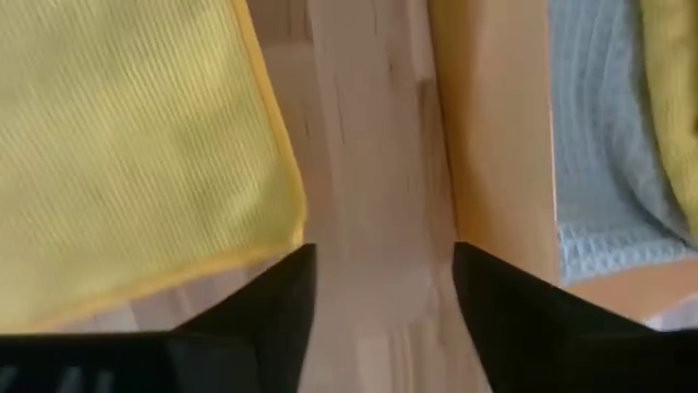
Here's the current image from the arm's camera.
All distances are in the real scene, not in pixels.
From point (413, 50), how far is point (380, 154)? Roughly is fine.
Answer:
5 cm
From the camera, how far is point (438, 347)? Roughly is fine.
Answer:
19 cm
In three-dimensional space, how far apart are point (438, 347) and point (434, 18)? Roughly is fine.
Answer:
16 cm
Estimate depth: point (434, 18). Roughly is fine.
Answer:
15 cm
What is the distance between the camera and point (233, 20)? Roughly is fine.
Answer:
13 cm
Let me know the depth of point (217, 331). Roughly is fine.
Answer:
6 cm
Point (233, 20) and point (86, 310): distance? Roughly is fine.
Answer:
12 cm
What's the depth to point (413, 50)? Roughly is fine.
Answer:
16 cm
